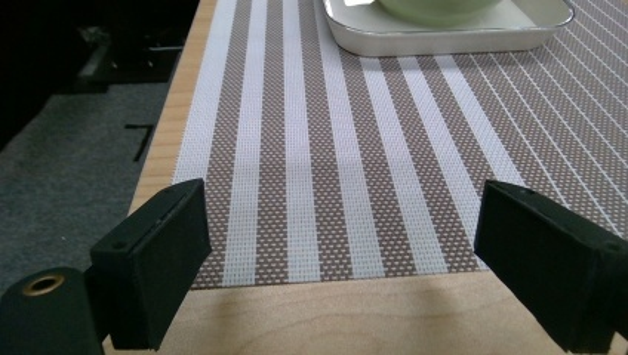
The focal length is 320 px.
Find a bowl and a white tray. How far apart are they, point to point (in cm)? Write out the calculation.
Bowl: at (443, 15), depth: about 19.3 cm
White tray: at (485, 31), depth: about 18.0 cm
Gap across the image: about 2.4 cm
Depth gap = 19.3 - 18.0 = 1.3 cm
Distance = sqrt(gap across the image^2 + depth gap^2) = sqrt(2.4^2 + 1.3^2) = 2.7 cm
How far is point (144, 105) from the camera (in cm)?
115.7
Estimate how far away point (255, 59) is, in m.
0.189
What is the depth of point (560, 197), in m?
0.132
